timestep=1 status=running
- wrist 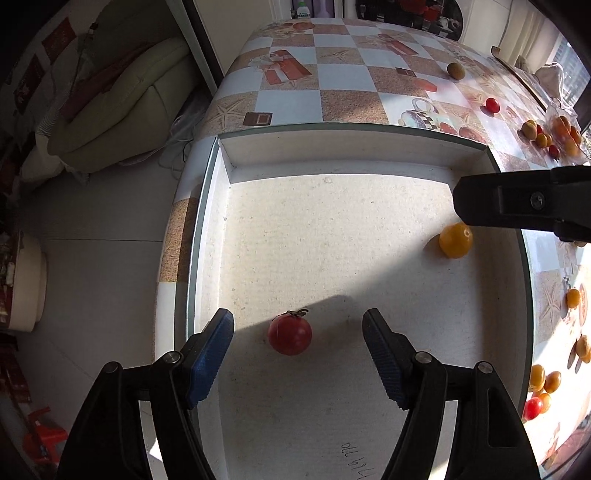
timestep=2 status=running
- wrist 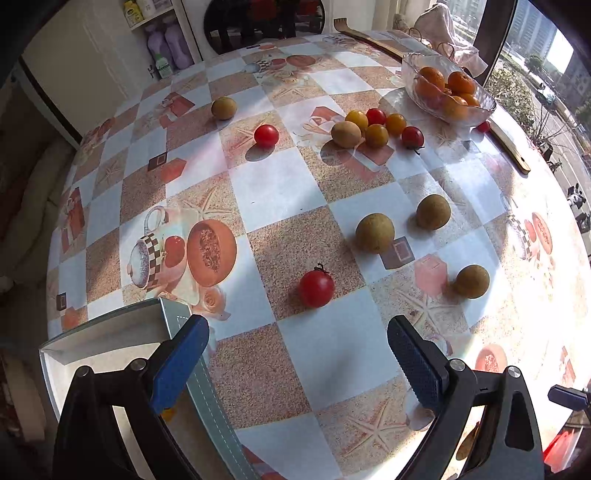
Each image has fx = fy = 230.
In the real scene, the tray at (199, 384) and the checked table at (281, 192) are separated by 14.7 cm, point to point.
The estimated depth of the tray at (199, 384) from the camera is 11.0 cm.
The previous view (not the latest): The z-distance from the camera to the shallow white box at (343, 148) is 14.9 cm.
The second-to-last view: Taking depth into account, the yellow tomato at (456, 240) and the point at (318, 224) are 9.1 cm apart.
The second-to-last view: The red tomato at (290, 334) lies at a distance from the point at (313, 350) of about 2.5 cm.
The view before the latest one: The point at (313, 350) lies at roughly 12.5 cm from the camera.
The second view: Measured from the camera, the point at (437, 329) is 13.1 cm away.
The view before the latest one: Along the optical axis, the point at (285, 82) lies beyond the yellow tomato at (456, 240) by 8.3 cm.
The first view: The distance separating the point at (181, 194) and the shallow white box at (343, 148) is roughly 13.2 cm.
